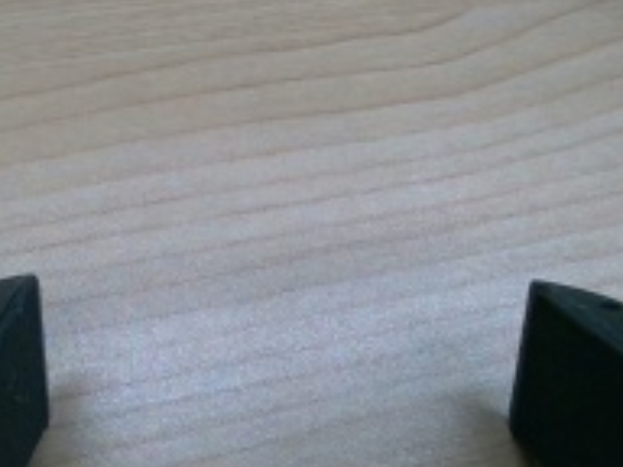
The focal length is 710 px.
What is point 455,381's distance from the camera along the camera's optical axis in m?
0.12

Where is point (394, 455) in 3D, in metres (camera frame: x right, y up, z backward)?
(0.012, -0.034, -0.107)

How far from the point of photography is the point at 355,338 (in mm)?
116

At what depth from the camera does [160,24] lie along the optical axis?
14.9 cm

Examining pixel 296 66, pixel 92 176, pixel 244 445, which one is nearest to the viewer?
pixel 244 445

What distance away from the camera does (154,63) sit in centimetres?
14.3

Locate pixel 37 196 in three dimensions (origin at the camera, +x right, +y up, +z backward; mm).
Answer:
(-49, 7, -123)

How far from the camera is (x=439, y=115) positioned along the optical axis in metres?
0.14

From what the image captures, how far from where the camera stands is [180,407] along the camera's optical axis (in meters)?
0.11

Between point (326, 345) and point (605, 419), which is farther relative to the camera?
point (326, 345)

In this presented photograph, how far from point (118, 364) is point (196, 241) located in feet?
0.09

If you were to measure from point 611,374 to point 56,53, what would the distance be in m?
0.12

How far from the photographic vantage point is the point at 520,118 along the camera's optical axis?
14.7cm

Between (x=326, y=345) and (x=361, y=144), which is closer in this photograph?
(x=326, y=345)

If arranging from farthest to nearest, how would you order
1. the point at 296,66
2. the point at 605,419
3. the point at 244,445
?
the point at 296,66 > the point at 244,445 > the point at 605,419

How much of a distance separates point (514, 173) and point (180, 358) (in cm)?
7.2

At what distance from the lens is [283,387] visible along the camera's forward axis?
11.0 cm

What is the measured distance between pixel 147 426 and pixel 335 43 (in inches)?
3.50

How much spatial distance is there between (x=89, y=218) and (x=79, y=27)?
4.8cm

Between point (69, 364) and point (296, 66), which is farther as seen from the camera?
point (296, 66)

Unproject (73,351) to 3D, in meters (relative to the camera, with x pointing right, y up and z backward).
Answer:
(-0.038, -0.019, -0.108)

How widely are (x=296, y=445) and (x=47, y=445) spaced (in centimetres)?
3.8

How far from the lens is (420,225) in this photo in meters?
0.13
